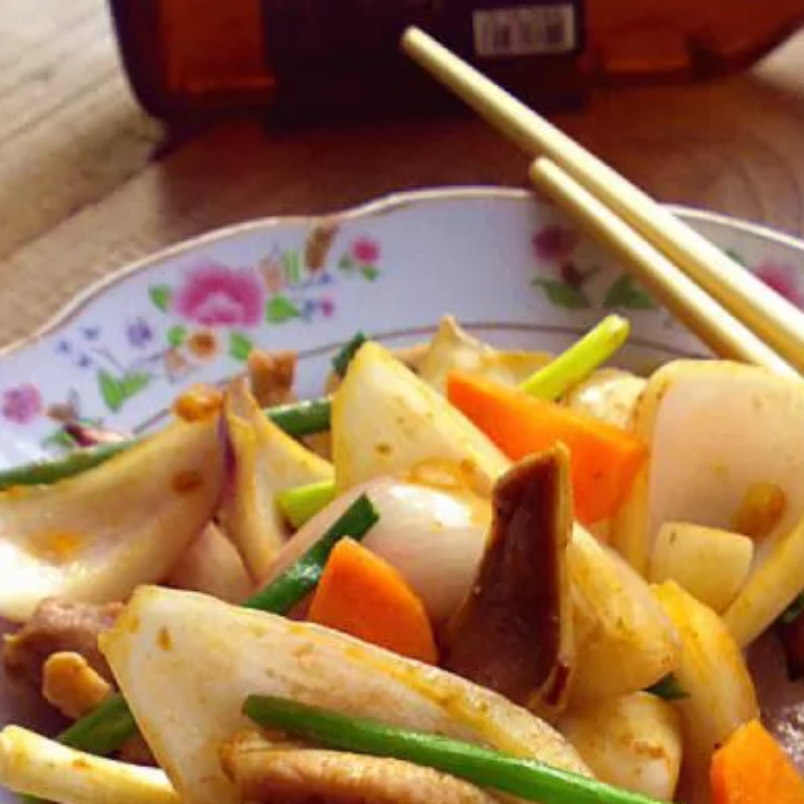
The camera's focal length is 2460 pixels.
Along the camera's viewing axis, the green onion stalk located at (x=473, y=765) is 396 mm out.
